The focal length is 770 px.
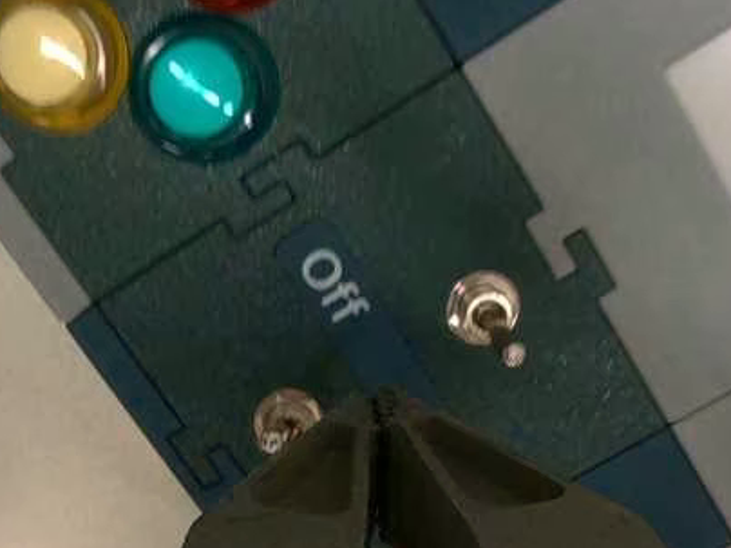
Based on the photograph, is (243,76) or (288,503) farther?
(243,76)

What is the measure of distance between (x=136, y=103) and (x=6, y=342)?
0.15m

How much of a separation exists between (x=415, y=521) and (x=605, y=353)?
89 millimetres

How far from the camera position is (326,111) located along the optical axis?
16.9 centimetres

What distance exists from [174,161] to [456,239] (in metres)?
0.07

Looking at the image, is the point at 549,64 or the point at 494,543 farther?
the point at 549,64

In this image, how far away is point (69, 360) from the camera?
0.27m

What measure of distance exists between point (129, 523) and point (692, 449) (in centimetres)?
20.1

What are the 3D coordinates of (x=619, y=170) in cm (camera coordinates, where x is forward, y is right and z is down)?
(17.4, 5.6, -2.3)

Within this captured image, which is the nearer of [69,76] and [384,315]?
[69,76]

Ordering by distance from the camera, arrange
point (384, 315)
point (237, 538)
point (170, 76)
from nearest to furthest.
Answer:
point (237, 538) → point (170, 76) → point (384, 315)

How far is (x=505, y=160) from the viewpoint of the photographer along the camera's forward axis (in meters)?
0.17

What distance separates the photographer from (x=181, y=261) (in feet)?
0.58

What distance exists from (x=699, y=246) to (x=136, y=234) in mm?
128

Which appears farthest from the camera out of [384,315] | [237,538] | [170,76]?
[384,315]

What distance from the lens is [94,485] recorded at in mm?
282

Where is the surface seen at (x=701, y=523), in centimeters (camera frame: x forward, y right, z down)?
(19.3, 8.2, 6.2)

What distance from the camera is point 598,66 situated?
0.555ft

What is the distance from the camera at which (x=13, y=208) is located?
0.567 ft

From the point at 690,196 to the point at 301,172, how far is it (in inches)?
3.43

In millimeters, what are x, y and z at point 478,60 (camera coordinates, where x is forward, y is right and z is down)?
(168, 24, -46)

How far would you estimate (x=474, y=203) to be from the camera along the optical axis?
17.5 centimetres

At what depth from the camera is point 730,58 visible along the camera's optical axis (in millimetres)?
170
